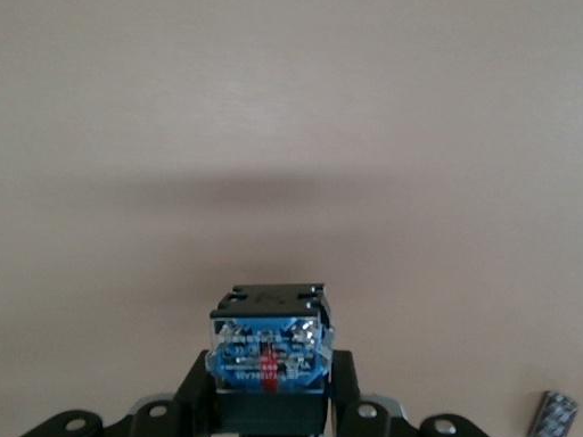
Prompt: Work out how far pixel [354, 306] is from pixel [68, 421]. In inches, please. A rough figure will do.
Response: About 13 in apart.

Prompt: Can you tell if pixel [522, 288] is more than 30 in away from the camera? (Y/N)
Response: N

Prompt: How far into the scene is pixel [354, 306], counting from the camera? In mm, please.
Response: About 430 mm from the camera.

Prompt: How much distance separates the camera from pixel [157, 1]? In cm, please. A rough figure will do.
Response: About 37 cm from the camera.

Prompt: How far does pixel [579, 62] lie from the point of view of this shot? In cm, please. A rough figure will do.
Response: I'd say 41 cm.

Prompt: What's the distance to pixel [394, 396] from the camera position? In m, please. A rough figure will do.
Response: 0.45 m from the camera.

